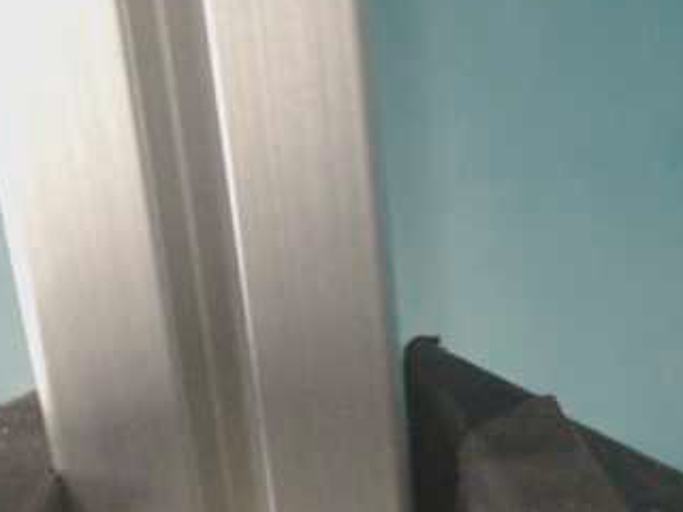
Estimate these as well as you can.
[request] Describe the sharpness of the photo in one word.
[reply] Blurry
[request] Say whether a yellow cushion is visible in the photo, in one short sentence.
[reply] No, there is no yellow cushion in view.
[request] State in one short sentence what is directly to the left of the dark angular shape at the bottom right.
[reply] A silvery metal strip with lengthwise grooves is directly to the left of it.
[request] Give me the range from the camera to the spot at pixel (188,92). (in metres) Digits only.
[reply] 0.108
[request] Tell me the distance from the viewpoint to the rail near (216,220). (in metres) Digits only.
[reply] 0.111
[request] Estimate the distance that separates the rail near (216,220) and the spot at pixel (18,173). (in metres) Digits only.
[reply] 0.016
